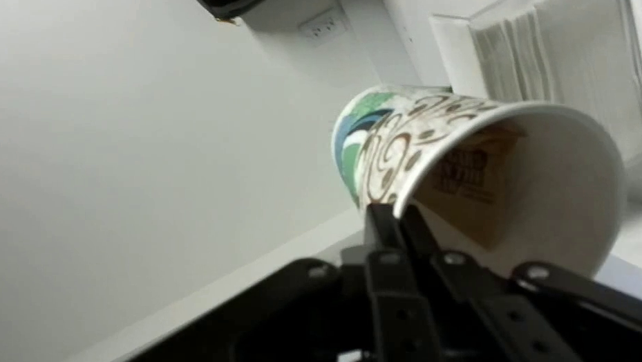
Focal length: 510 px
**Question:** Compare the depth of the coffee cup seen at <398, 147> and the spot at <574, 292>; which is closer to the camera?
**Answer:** spot at <574, 292>

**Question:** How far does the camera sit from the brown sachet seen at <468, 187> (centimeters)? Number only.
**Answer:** 23.2

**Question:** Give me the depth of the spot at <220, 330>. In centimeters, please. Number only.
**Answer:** 9.7

